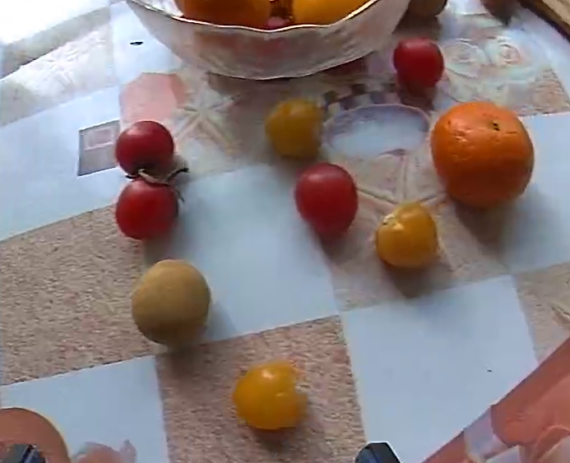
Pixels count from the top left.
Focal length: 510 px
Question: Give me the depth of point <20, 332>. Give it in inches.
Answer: I'd say 6.9 in.

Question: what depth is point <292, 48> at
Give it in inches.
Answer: 6.8 in, roughly.

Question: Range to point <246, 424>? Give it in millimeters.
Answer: It's roughly 158 mm from the lens.

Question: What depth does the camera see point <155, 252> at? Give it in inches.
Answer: 7.3 in from the camera.

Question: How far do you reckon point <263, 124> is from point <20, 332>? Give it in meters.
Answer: Around 0.129 m, point to point.

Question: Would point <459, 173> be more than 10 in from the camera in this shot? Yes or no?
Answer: no

